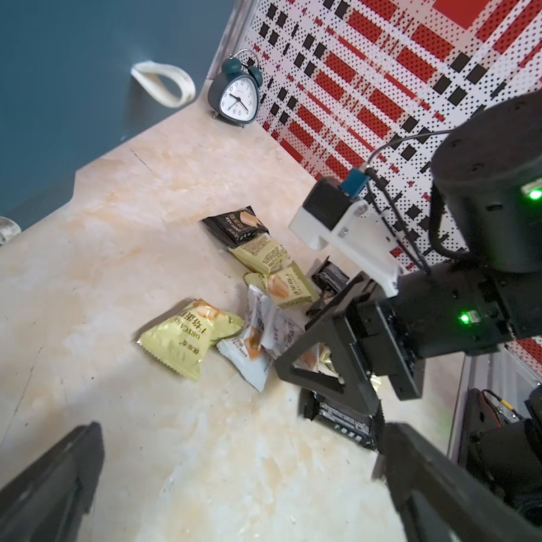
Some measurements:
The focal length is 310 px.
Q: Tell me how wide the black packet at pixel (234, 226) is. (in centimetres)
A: The black packet at pixel (234, 226) has a width of 4 centimetres.
